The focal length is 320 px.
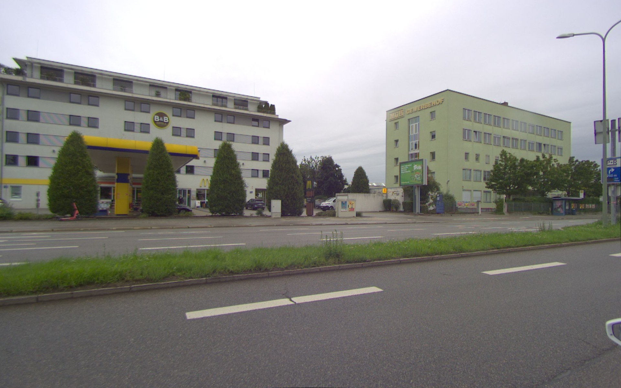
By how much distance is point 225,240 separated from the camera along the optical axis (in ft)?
35.3

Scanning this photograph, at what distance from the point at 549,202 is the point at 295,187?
41.8 m

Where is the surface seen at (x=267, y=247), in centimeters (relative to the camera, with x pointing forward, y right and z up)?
(742, -105, -115)

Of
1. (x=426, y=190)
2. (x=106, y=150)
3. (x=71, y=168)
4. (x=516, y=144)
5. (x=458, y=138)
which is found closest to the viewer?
(x=71, y=168)

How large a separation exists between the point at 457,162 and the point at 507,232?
46330 mm

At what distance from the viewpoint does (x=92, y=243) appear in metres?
9.35

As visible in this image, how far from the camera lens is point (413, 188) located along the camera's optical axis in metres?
36.0

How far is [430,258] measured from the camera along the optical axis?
7730 millimetres

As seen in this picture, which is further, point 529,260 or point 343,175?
point 343,175

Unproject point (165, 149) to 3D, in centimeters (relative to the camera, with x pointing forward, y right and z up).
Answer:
(2332, -1080, 331)

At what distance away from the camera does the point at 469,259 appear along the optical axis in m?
7.68

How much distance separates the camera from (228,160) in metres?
25.1

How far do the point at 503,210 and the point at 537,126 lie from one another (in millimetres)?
35390

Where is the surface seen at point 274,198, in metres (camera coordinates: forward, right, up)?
(25.85, -3.10, -0.13)

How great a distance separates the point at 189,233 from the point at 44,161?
39.6 meters

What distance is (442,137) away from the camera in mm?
51791

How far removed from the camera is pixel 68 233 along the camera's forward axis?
12576 mm

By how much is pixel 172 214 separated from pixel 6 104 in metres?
33.4

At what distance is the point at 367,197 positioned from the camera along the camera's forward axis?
140ft

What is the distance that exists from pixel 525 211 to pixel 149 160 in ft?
152

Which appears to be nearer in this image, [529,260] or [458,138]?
[529,260]

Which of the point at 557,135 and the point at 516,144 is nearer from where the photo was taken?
the point at 516,144

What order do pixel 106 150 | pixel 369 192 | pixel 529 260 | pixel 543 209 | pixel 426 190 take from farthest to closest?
pixel 543 209 → pixel 369 192 → pixel 426 190 → pixel 106 150 → pixel 529 260
